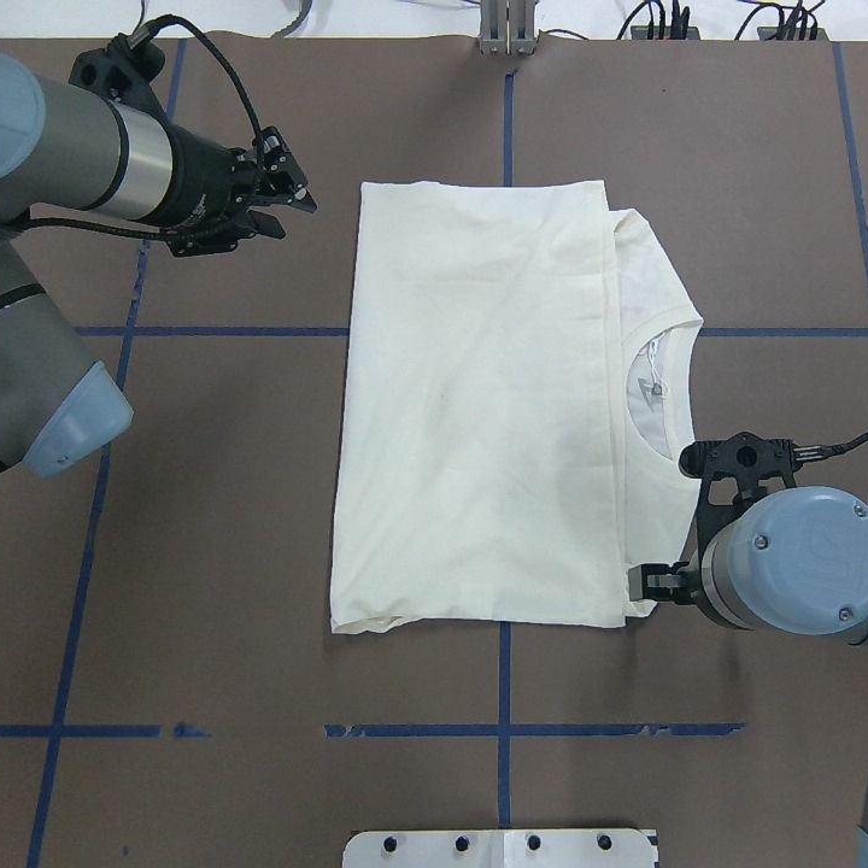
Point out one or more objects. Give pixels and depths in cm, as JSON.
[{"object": "grey aluminium frame post", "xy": [506, 27], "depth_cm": 99.4}]
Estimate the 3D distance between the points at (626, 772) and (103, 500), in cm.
56.1
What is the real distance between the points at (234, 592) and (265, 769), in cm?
16.3
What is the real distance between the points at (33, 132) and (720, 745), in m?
0.698
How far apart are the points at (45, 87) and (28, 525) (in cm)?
48.8
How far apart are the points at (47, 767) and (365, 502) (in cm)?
35.6
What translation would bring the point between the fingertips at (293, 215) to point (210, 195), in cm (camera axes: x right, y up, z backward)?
-1.9, -2.4, 14.8
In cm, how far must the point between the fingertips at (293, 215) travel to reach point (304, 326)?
16.2
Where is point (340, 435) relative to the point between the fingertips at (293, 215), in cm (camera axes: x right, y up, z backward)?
2.2, -20.0, -9.0
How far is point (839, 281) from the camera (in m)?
0.927
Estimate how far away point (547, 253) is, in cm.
91.0
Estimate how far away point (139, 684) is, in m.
0.767
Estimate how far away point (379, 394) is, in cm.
85.8
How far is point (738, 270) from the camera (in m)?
0.928
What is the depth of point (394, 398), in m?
0.852
